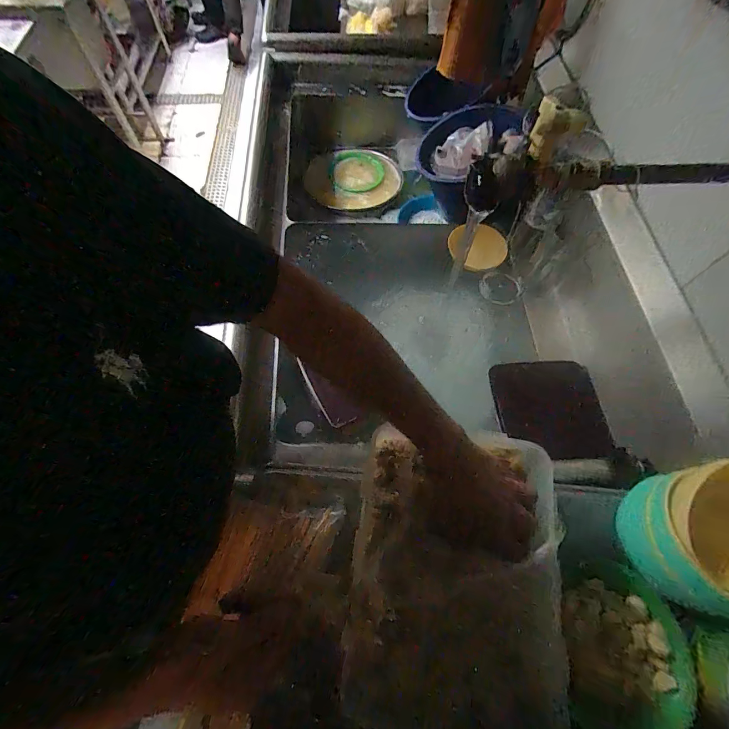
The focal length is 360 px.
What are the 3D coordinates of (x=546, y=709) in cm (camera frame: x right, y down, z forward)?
(16.2, 30.8, 31.8)

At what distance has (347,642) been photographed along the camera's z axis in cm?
38.3

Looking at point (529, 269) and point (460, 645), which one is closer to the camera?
point (460, 645)

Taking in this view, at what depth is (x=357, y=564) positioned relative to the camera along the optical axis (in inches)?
16.92

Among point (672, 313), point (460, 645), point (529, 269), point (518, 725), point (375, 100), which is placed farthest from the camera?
point (375, 100)

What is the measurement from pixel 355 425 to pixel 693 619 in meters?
0.488

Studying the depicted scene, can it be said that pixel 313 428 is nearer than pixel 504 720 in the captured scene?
No

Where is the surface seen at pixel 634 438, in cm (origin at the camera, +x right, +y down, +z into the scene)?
(45.5, 12.5, 59.9)

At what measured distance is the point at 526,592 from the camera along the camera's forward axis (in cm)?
37.1

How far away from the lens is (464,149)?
0.716m

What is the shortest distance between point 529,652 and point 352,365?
343 mm

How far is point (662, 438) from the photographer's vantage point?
0.576 m

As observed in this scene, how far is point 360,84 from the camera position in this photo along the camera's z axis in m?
1.034

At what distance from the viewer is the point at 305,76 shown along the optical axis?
1030 millimetres

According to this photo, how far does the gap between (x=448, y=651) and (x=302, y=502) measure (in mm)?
242

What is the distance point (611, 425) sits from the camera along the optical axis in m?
0.629

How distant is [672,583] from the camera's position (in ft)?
1.400

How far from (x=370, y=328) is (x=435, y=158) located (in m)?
0.568

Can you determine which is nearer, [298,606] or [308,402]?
[298,606]

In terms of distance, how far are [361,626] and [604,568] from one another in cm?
32.1

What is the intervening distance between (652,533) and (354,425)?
43.3 centimetres

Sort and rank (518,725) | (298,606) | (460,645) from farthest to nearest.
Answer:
1. (298,606)
2. (460,645)
3. (518,725)

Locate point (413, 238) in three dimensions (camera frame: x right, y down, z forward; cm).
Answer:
(11.3, -29.0, 82.3)
